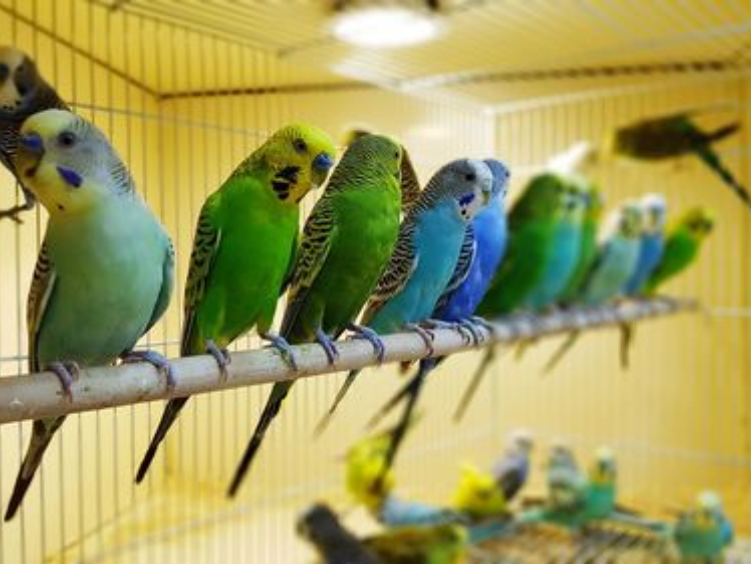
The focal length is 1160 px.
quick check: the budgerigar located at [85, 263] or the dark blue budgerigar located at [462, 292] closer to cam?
It's the budgerigar.
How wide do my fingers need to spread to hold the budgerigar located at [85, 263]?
I'd put it at 0.054 m.
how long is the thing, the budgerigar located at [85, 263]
Estimated 0.160 m.
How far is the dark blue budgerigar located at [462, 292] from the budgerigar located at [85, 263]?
About 0.225 m apart.
